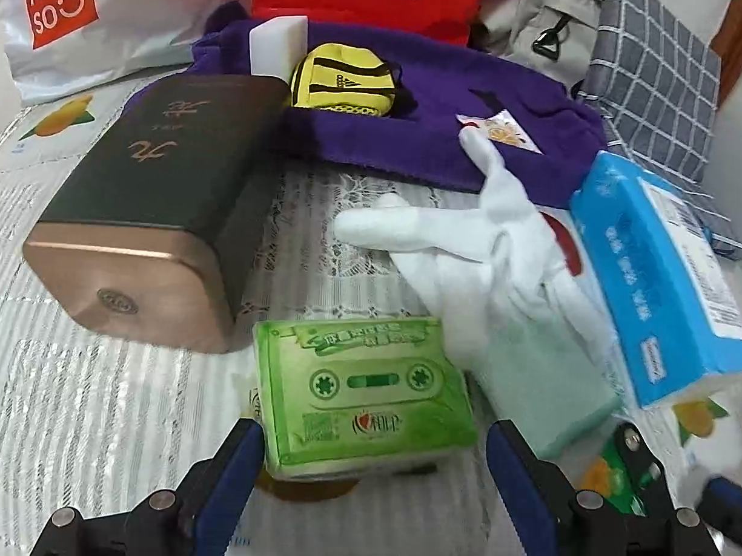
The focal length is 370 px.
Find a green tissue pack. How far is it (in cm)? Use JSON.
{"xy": [352, 395], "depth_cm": 11.8}
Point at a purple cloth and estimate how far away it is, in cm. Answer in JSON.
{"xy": [450, 81], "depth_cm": 30.5}
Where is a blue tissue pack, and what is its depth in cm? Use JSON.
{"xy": [685, 346], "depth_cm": 13.6}
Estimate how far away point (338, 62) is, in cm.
22.8
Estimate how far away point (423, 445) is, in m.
0.118
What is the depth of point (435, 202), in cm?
20.9
